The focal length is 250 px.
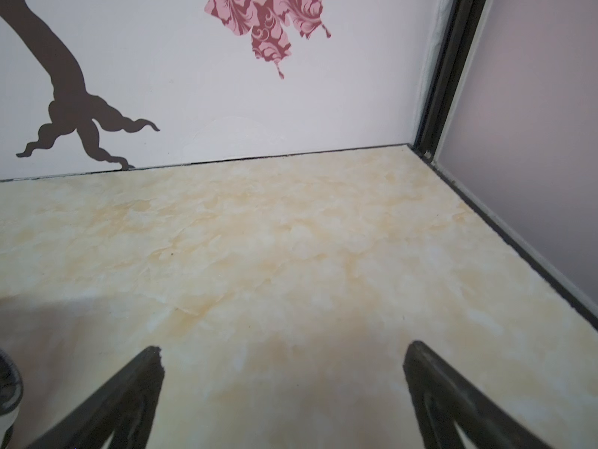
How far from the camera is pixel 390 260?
263 millimetres

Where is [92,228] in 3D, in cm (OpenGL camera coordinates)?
(-26.4, -0.5, -30.3)

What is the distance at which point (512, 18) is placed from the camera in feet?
1.035

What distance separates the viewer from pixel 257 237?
29.0 cm

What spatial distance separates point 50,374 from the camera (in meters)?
0.186

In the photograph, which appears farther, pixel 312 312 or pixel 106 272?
pixel 106 272

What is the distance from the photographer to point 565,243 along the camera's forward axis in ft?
0.951

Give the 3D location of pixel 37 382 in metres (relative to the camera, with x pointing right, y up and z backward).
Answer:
(-0.197, -0.111, -0.182)

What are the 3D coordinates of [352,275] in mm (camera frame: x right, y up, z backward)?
(51, -46, -251)

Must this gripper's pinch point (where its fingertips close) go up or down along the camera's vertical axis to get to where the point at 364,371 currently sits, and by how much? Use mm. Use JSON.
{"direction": "down", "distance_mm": 53}

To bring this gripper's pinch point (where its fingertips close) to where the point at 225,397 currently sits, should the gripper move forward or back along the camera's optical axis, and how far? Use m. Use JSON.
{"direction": "forward", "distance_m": 0.081}

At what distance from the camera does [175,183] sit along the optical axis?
377mm

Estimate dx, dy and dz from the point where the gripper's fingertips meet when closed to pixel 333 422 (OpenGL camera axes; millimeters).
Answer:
(29, -72, -73)

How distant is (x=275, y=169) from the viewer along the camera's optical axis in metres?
0.400

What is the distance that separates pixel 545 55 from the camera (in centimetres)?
28.5

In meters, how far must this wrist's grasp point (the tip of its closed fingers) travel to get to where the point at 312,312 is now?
0.131

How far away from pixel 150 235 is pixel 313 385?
239mm

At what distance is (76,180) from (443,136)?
0.628 m

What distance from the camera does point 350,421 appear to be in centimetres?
17.0

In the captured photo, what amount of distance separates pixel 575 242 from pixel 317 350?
0.291 meters

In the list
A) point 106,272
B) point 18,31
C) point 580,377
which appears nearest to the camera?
point 580,377

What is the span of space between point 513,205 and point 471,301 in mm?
188

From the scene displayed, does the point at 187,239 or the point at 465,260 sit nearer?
the point at 465,260

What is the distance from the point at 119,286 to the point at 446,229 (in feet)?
1.155

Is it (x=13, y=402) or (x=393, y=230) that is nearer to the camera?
(x=13, y=402)

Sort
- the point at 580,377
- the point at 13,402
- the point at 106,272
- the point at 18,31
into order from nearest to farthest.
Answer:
the point at 13,402, the point at 580,377, the point at 106,272, the point at 18,31

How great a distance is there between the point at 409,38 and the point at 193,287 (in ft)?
1.530
